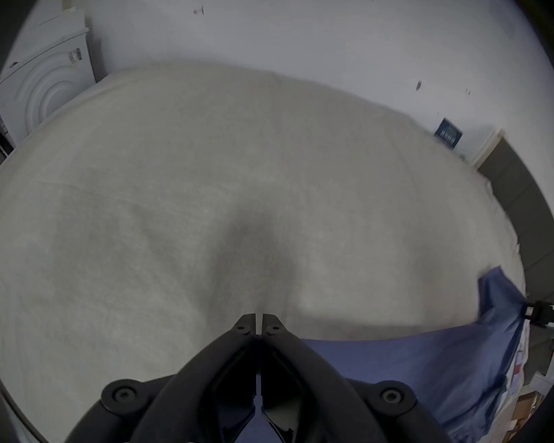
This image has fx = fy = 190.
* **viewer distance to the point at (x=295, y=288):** 18.3 cm
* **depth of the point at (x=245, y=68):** 60.2 cm
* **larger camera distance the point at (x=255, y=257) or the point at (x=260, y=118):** The point at (x=260, y=118)
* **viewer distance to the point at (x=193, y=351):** 13.1 cm
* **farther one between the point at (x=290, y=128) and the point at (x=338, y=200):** The point at (x=290, y=128)
